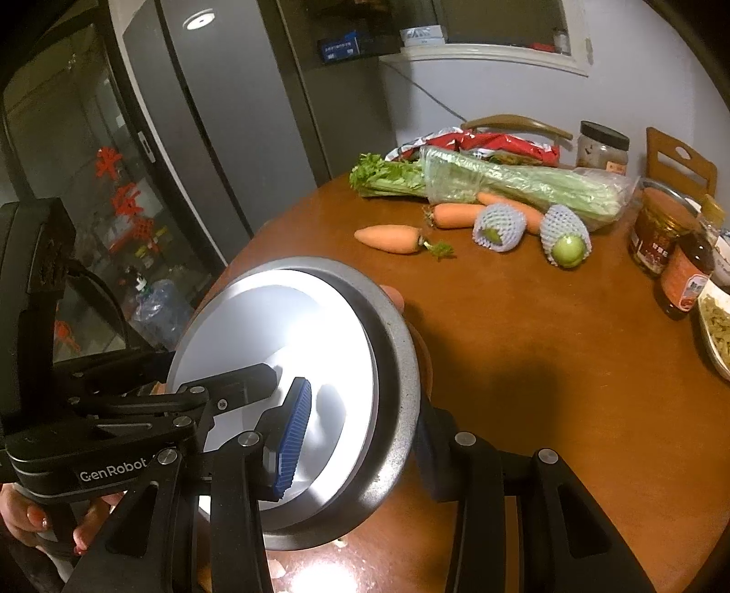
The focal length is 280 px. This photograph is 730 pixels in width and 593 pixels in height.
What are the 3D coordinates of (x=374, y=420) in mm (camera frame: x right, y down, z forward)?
(5, 34, 83)

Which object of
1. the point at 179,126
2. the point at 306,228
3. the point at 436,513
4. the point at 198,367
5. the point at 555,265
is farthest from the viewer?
the point at 179,126

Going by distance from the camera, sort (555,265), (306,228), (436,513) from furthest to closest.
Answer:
1. (306,228)
2. (555,265)
3. (436,513)

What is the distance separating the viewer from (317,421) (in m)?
0.131

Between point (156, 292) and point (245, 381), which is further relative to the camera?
point (156, 292)

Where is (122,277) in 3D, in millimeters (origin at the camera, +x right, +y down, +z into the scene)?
(-1248, -182, 1083)

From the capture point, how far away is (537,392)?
18.6cm

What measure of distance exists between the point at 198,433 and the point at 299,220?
402mm

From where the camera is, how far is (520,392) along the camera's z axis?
190mm

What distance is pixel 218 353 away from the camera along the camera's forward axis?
0.445ft

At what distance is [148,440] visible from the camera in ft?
0.214

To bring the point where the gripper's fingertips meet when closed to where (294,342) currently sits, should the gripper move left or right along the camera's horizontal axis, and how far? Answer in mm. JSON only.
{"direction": "left", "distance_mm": 36}

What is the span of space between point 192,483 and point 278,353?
3.65 inches

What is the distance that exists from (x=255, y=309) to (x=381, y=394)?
0.077 m

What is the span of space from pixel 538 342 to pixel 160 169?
1727mm

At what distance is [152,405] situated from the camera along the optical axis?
8.6 cm

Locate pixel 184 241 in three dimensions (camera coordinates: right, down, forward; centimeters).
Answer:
(-107.7, -43.5, 144.6)

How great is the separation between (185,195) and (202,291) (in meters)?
0.658

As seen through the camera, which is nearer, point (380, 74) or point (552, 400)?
point (552, 400)

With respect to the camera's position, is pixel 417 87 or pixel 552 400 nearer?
pixel 552 400

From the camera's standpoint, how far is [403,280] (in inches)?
11.64

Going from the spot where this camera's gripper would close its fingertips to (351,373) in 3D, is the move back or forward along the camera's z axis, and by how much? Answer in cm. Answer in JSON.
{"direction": "back", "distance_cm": 3.7}

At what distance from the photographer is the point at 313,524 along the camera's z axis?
7.6cm

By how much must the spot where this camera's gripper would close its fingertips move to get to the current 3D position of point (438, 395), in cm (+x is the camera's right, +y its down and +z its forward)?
(6.0, 2.9, 7.8)

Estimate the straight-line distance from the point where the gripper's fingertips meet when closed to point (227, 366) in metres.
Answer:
0.074

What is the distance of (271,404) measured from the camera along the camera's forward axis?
0.144 metres
